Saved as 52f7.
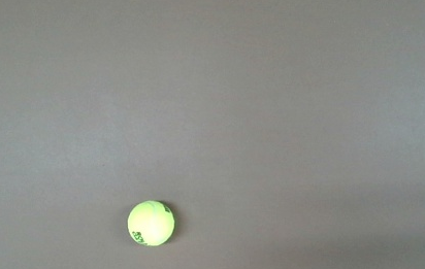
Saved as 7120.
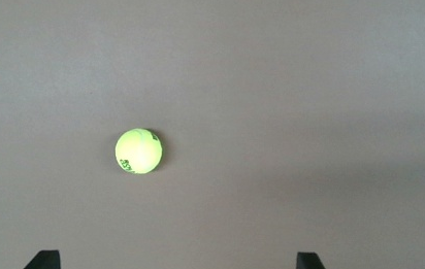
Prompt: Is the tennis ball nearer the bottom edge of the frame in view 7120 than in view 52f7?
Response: no

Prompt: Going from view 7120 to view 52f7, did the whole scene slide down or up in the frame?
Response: down

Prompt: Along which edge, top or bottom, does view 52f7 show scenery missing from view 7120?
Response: top

